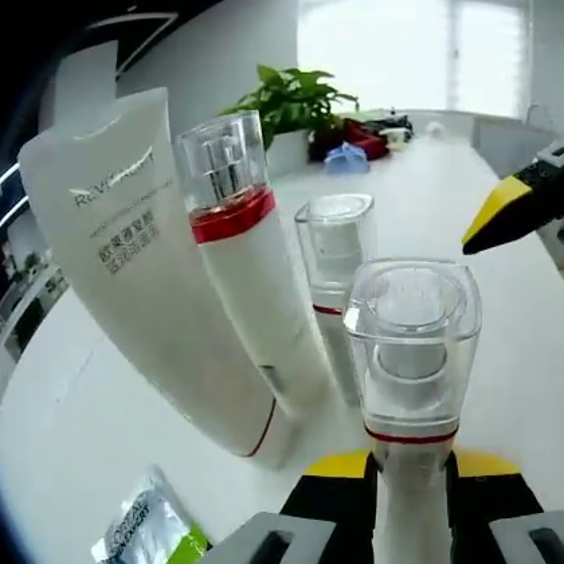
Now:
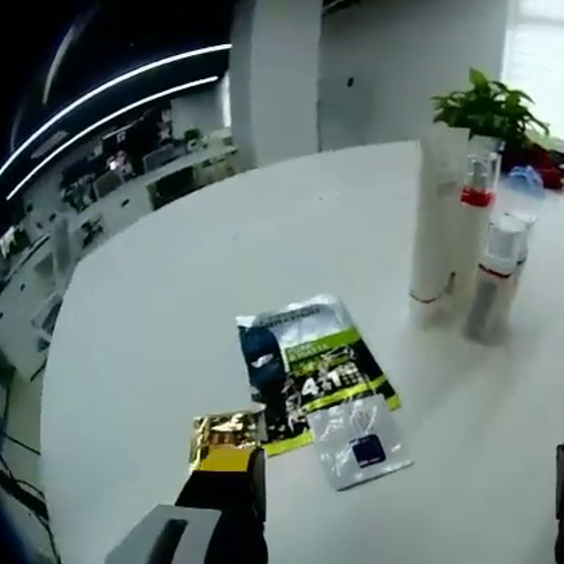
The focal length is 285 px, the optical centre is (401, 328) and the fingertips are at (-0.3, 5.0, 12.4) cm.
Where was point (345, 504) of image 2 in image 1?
out of view
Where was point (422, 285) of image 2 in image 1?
[237, 438]
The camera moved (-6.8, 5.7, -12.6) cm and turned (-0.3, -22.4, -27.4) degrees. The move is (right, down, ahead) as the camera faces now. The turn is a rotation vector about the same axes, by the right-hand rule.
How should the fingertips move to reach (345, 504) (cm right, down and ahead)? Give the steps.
Same point in image 1: out of view, so can't triangulate
Estimated depth ~ 16.4 cm
Right of the camera ~ -3.8 cm
Down from the camera ~ 11.9 cm
From the fingertips = (right, down, depth) - fingertips = (-3.8, 11.9, 16.4) - (-0.3, 5.0, 12.4) = (-3.5, 6.9, 4.0) cm
Between the fingers? no
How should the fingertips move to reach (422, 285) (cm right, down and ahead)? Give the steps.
Same point in image 1: (237, 438)
Lens distortion: too large to triangulate
Estimated depth ~ 25.5 cm
Right of the camera = (x - centre x) * depth / focal length = (422 - 401) * 25.5 / 285 = 1.9 cm
Down from the camera = (y - centre y) * depth / focal length = (285 - 328) * 25.5 / 285 = -3.8 cm
From the fingertips = (right, down, depth) - fingertips = (1.9, -3.8, 25.5) - (-0.3, 5.0, 12.4) = (2.2, -8.8, 13.1) cm
Between the fingers? no
